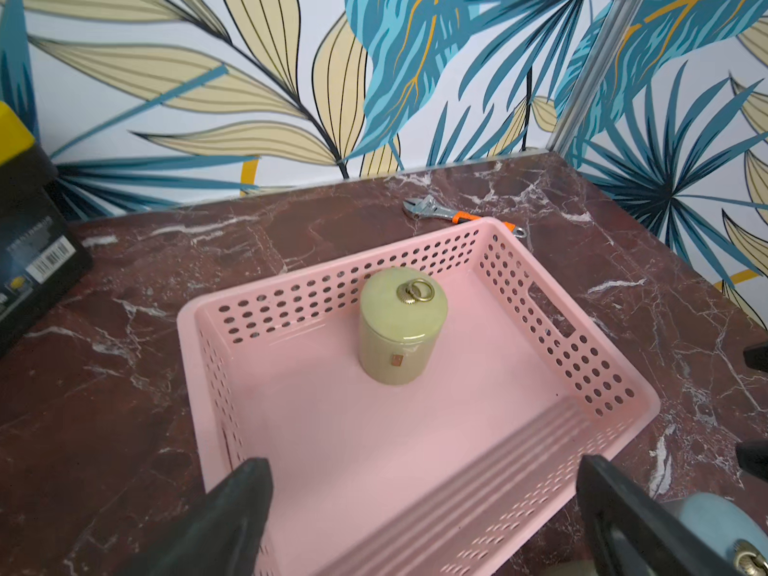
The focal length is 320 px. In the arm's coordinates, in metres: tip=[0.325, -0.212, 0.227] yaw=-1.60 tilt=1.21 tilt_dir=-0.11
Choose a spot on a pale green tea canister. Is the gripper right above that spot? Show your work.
Pale green tea canister: at (402, 298)
Going straight down, the gripper lands at: (363, 548)
Gap right in the image ≈ 0.007 m
Gap up in the image ≈ 0.155 m
Image right, in the arm's axes = (cos(yaw), sin(yaw)) = (cos(-1.60), sin(-1.60)) = (-0.029, -1.000)
Image up, in the arm's axes = (-sin(yaw), cos(yaw)) = (1.000, -0.029)
Move = gap right · image right + gap up · image up = 0.007 · (-0.029, -1.000) + 0.155 · (1.000, -0.029) = (0.155, -0.011) m
New position = tip + move = (0.325, -0.212) + (0.155, -0.011) = (0.480, -0.223) m
Length of the move = √(0.155² + (-0.011)²) = 0.155 m
Lined up (within 0.02 m)? 0.155 ≥ 0.02, so no
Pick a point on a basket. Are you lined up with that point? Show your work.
Basket: at (422, 474)
Going straight down, the gripper lands at: (363, 548)
Gap right in the image ≈ 0.046 m
Gap up in the image ≈ 0.050 m
Image right, in the arm's axes = (cos(yaw), sin(yaw)) = (cos(-1.60), sin(-1.60)) = (-0.029, -1.000)
Image up, in the arm's axes = (-sin(yaw), cos(yaw)) = (1.000, -0.029)
Move = gap right · image right + gap up · image up = 0.046 · (-0.029, -1.000) + 0.050 · (1.000, -0.029) = (0.049, -0.047) m
New position = tip + move = (0.325, -0.212) + (0.049, -0.047) = (0.374, -0.259) m
Length of the move = √(0.049² + (-0.047)²) = 0.068 m
Lined up (within 0.02 m)? 0.068 ≥ 0.02, so no
